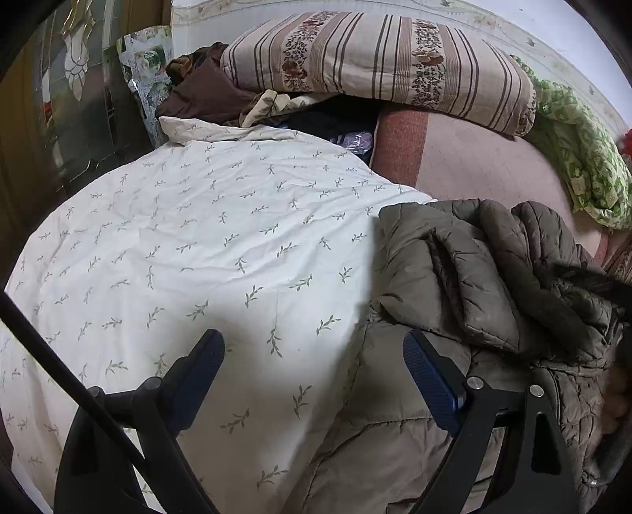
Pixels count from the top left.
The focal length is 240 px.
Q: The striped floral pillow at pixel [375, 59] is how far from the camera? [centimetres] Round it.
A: 35 centimeters
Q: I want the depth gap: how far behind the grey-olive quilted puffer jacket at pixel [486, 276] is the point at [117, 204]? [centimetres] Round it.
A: 15 centimeters
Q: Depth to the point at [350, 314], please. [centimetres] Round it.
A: 23 centimeters
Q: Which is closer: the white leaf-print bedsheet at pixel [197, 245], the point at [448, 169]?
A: the white leaf-print bedsheet at pixel [197, 245]
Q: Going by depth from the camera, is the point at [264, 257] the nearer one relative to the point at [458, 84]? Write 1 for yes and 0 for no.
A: 1
